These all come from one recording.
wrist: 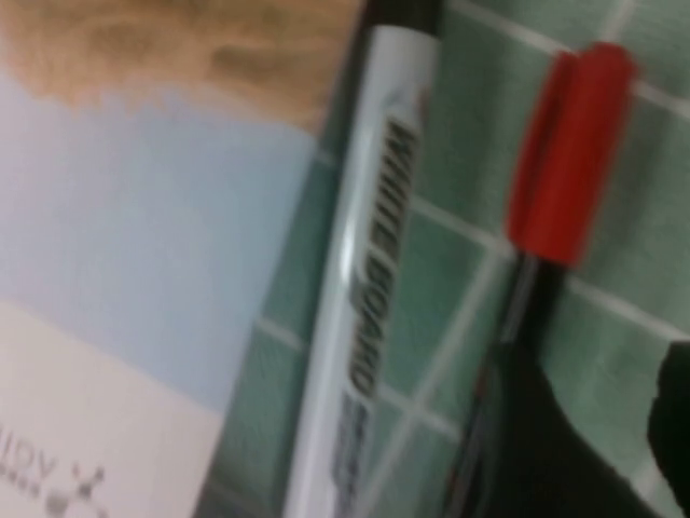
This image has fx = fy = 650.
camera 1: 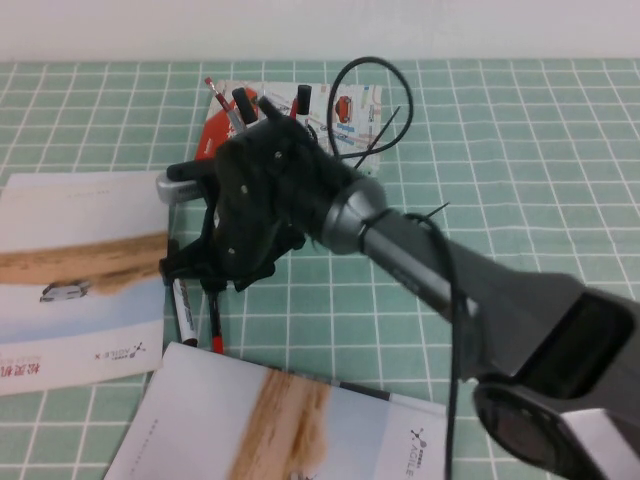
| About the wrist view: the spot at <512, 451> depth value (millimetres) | 79 |
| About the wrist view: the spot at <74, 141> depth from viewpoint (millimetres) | 151 |
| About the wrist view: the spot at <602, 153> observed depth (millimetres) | 128 |
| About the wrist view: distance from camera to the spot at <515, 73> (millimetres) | 137 |
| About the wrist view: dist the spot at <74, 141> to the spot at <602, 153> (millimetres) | 115 |
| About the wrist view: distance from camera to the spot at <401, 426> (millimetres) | 148 |
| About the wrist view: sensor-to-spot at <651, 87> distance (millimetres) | 133 |
